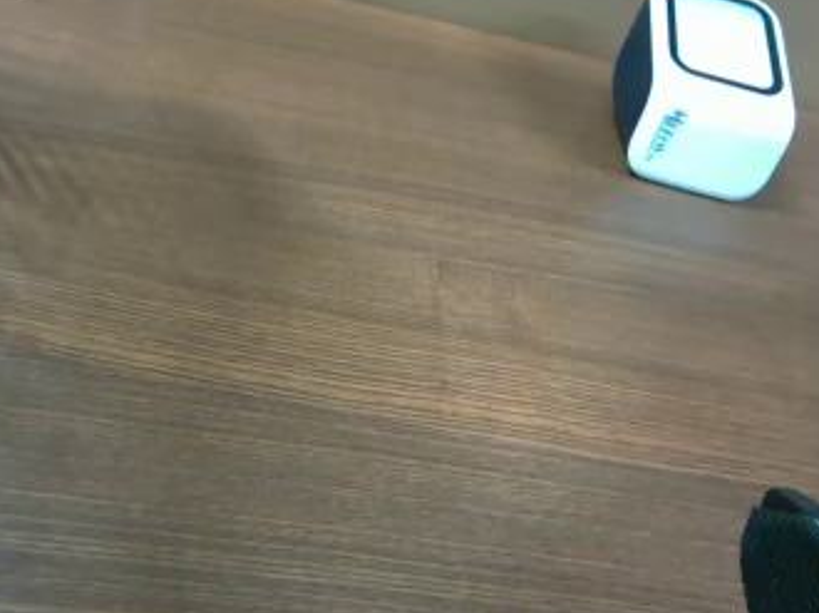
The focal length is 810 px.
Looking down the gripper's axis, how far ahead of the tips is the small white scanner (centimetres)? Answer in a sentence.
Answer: The remaining forward travel before the fingers are even with the small white scanner is 37.8 cm.
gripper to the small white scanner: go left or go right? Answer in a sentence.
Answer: With the gripper as reference, the small white scanner sits to the right.
